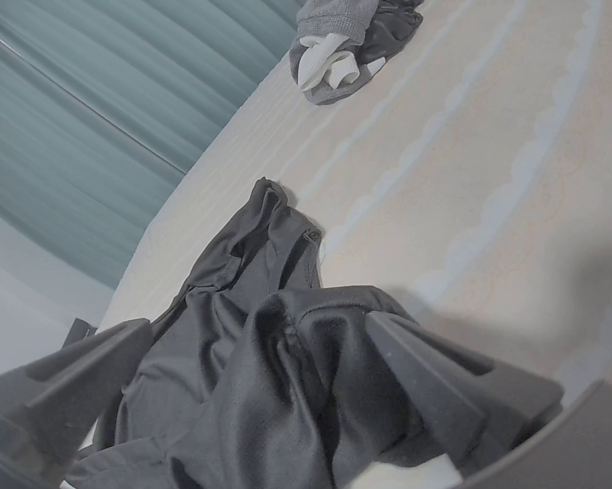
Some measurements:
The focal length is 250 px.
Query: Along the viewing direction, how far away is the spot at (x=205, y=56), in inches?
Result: 42.2 inches
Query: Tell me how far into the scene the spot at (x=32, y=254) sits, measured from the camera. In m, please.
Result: 1.458 meters
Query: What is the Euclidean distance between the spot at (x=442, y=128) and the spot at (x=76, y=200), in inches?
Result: 90.7 inches
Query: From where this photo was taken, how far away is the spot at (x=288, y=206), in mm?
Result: 254 millimeters
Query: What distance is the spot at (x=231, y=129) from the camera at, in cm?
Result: 84.9 centimeters
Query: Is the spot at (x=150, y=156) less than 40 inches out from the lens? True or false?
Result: False
